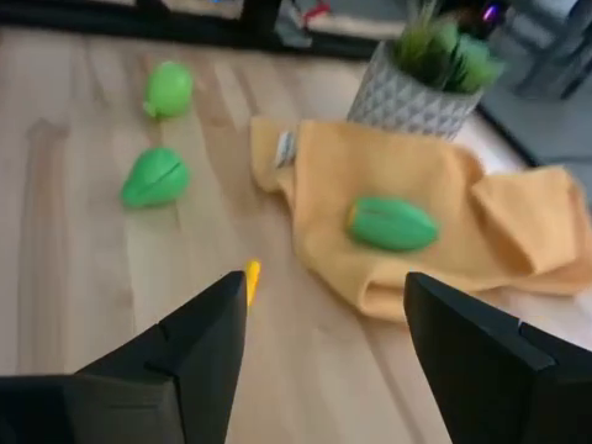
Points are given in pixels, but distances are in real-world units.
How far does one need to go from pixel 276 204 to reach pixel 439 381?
337 mm

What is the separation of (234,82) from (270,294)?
33.3 centimetres

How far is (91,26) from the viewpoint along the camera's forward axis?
0.525m

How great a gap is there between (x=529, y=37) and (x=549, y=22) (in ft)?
0.623

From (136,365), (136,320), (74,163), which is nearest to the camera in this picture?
(136,365)

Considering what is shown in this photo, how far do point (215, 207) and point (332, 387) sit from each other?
0.642 feet

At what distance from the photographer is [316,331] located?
1.090 feet

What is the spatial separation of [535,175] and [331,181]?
0.221 metres

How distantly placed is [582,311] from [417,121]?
27.5 cm

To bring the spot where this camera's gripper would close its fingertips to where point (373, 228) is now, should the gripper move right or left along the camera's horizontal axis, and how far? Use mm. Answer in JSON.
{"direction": "right", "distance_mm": 61}

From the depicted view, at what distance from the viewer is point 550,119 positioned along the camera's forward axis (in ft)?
9.314

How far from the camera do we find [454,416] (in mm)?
83

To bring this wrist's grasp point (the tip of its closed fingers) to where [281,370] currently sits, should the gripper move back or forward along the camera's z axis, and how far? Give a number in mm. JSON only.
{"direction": "forward", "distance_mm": 193}

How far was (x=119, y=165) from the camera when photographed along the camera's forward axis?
0.394 m

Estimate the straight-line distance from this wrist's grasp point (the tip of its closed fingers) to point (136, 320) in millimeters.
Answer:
235

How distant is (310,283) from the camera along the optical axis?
363 millimetres

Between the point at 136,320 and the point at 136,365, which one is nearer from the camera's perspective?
the point at 136,365

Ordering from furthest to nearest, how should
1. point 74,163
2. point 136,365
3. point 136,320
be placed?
point 74,163 > point 136,320 > point 136,365

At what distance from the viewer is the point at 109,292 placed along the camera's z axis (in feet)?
1.005

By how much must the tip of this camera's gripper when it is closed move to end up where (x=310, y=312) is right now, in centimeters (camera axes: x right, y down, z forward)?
(0.1, 5.9, 23.3)

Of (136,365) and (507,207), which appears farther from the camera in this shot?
(507,207)

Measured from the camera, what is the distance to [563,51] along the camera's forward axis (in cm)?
314.0

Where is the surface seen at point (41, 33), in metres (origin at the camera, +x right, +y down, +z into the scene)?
(-0.322, -0.238, 0.504)

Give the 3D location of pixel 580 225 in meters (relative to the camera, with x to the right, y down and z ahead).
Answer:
(0.314, 0.003, 0.439)

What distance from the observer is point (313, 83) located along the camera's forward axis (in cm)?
60.7

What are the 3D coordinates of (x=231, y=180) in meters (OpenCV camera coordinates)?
(-0.068, -0.043, 0.422)

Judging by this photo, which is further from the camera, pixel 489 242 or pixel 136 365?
pixel 489 242
